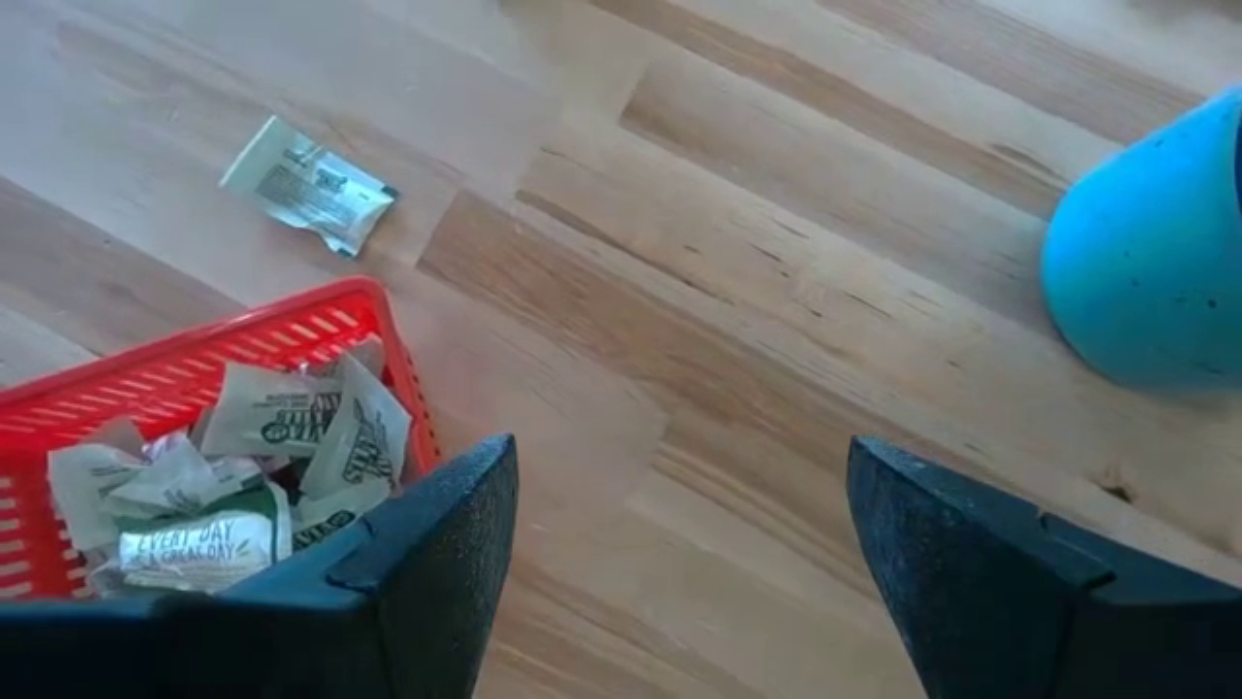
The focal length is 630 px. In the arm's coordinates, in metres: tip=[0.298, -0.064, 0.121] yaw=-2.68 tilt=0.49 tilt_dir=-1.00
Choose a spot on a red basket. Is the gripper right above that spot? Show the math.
Red basket: at (152, 385)
Where the gripper would land: (680, 443)
Offset right in the picture ~ -0.176 m
Offset up in the picture ~ 0.019 m
Picture right, in the arm's axes = (cos(yaw), sin(yaw)) = (cos(-2.68), sin(-2.68)) = (-0.895, -0.445)
Picture up, in the arm's axes = (-sin(yaw), cos(yaw)) = (0.445, -0.895)
Move = offset right * picture right + offset up * picture up = -0.176 * (-0.895, -0.445) + 0.019 * (0.445, -0.895) = (0.166, 0.061) m
Target = tip + move = (0.298, -0.064) + (0.166, 0.061) = (0.464, -0.003) m
Distance to move = sqrt(0.166**2 + 0.061**2) = 0.177 m
Lined up (within 0.02 m)? 0.177 >= 0.02, so no
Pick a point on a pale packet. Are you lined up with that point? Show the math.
Pale packet: at (359, 455)
Where the gripper would land: (680, 443)
Offset right in the picture ~ -0.109 m
Offset up in the picture ~ -0.004 m
Picture right, in the arm's axes = (cos(yaw), sin(yaw)) = (cos(-2.68), sin(-2.68)) = (-0.895, -0.445)
Picture up, in the arm's axes = (-sin(yaw), cos(yaw)) = (0.445, -0.895)
Move = offset right * picture right + offset up * picture up = -0.109 * (-0.895, -0.445) + (-0.004) * (0.445, -0.895) = (0.096, 0.052) m
Target = tip + move = (0.298, -0.064) + (0.096, 0.052) = (0.394, -0.012) m
Distance to move = sqrt(0.096**2 + 0.052**2) = 0.109 m
Lined up (within 0.02 m)? 0.109 >= 0.02, so no
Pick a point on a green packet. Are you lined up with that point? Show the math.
Green packet: at (200, 552)
Where the gripper would land: (680, 443)
Offset right in the picture ~ -0.149 m
Offset up in the picture ~ -0.033 m
Picture right, in the arm's axes = (cos(yaw), sin(yaw)) = (cos(-2.68), sin(-2.68)) = (-0.895, -0.445)
Picture up, in the arm's axes = (-sin(yaw), cos(yaw)) = (0.445, -0.895)
Move = offset right * picture right + offset up * picture up = -0.149 * (-0.895, -0.445) + (-0.033) * (0.445, -0.895) = (0.119, 0.096) m
Target = tip + move = (0.298, -0.064) + (0.119, 0.096) = (0.417, 0.032) m
Distance to move = sqrt(0.119**2 + 0.096**2) = 0.153 m
Lined up (within 0.02 m)? 0.153 >= 0.02, so no
